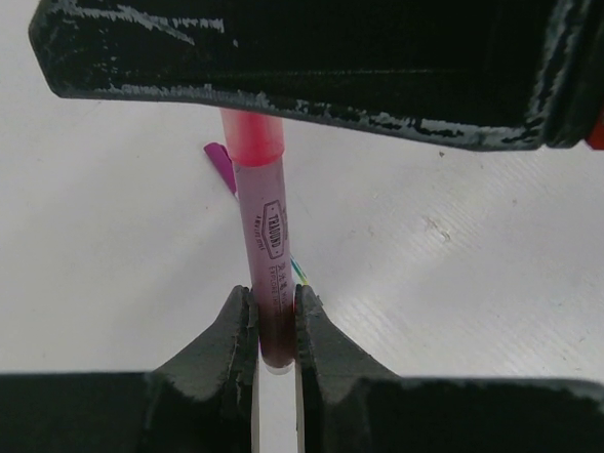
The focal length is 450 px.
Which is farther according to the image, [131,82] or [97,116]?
[97,116]

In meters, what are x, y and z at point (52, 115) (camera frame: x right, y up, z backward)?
(-0.196, 0.087, -0.342)

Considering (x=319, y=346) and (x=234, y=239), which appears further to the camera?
(x=234, y=239)

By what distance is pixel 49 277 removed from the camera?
1.024 feet

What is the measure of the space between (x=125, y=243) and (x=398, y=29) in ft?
0.965

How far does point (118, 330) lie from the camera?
0.303m

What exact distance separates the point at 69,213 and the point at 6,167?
0.217 ft

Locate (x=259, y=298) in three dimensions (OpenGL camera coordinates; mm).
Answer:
(-12, -21, -127)

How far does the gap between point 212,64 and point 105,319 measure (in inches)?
11.02

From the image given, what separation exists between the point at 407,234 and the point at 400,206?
0.020 metres

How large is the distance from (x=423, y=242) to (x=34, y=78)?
1.077 ft

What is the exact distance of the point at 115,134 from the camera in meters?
0.336

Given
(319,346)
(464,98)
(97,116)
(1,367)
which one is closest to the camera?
(464,98)

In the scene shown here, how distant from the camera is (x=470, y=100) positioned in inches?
2.45

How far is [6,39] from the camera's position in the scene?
35.8 centimetres

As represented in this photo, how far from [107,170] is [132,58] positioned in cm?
28.5

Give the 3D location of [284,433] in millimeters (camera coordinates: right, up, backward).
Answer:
(-11, -134, -285)

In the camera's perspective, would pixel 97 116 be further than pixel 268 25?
Yes

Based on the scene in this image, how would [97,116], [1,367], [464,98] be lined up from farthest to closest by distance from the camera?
1. [97,116]
2. [1,367]
3. [464,98]

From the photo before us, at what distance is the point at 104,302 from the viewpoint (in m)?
0.307

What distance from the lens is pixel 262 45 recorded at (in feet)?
0.216

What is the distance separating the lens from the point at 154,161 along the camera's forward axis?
1.084 feet

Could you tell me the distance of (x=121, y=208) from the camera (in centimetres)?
32.2
